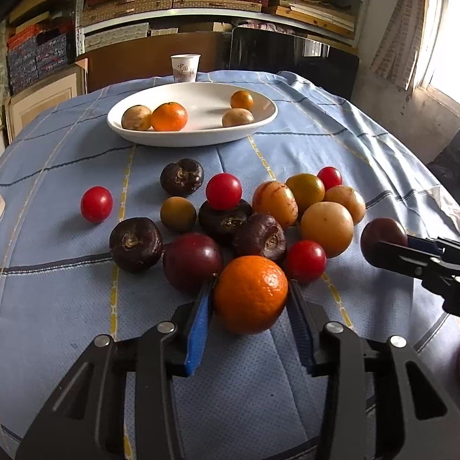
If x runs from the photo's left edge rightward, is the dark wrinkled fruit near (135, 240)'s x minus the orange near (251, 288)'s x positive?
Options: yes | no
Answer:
no
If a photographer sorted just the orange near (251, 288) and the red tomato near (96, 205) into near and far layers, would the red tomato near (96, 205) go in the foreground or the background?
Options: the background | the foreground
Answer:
the background
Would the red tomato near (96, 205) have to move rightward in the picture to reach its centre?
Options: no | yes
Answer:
yes
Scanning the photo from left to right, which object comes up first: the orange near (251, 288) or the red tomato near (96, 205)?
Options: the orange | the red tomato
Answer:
the red tomato
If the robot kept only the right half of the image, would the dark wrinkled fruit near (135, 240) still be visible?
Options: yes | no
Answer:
no
